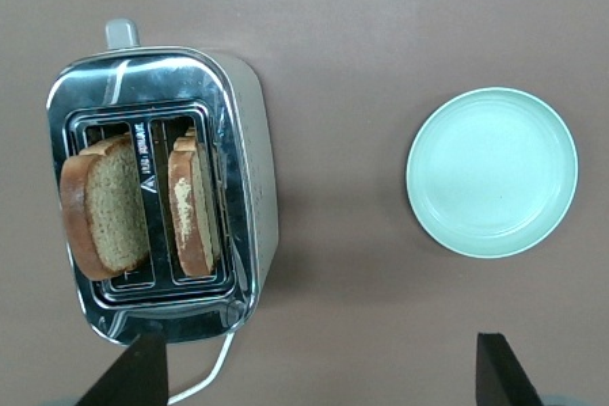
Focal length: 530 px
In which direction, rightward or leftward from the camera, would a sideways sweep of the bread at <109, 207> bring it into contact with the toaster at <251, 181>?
rightward

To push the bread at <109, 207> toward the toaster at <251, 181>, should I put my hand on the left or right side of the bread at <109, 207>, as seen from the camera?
left

